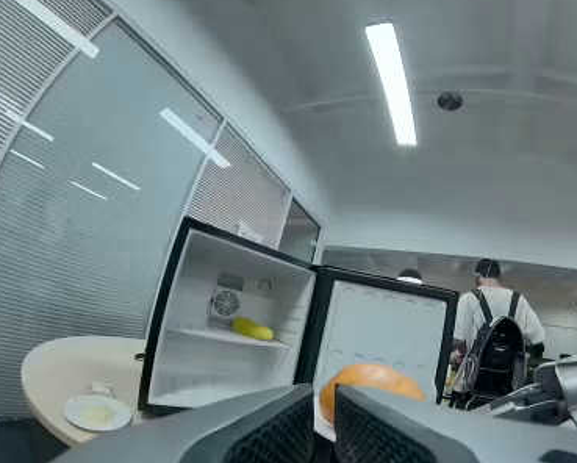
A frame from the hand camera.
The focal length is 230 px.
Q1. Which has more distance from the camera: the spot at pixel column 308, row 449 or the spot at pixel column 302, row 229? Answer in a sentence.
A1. The farther one is the spot at pixel column 302, row 229.

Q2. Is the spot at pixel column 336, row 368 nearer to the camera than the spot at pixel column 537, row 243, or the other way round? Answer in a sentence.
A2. The spot at pixel column 336, row 368 is nearer.

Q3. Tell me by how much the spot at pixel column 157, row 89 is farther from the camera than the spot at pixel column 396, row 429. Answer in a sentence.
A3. Depth difference is 1.32 m.

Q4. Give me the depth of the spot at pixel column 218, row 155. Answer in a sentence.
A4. I'd say 1.83 m.

